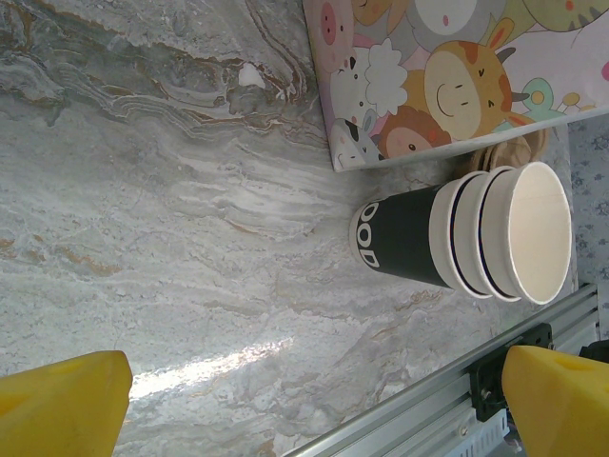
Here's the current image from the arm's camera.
> Which border of the image, left or right, is nearer to the cup?
right
> Is the cup lost if only the left half of the frame is kept?
yes
